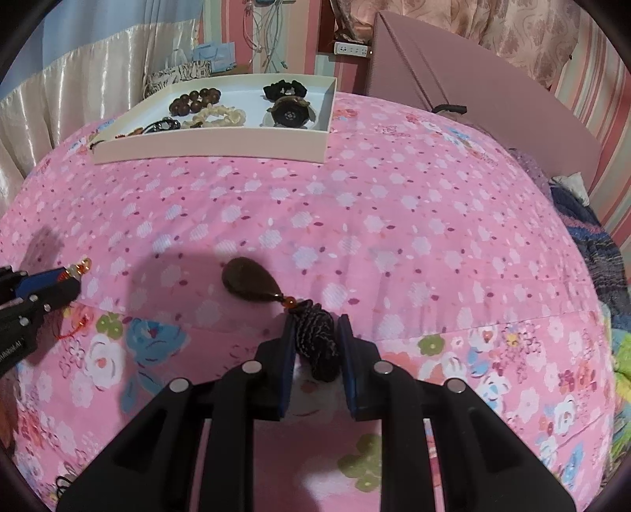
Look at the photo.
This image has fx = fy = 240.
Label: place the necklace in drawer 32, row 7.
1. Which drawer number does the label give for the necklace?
The label says drawer 32.
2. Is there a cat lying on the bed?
No
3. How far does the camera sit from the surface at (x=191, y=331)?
It's 117 millimeters away.
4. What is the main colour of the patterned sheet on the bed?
Pink
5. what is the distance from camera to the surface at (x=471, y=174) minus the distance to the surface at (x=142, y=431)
My estimate is 190 millimeters.
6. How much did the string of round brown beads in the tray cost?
Can't tell from the photo.
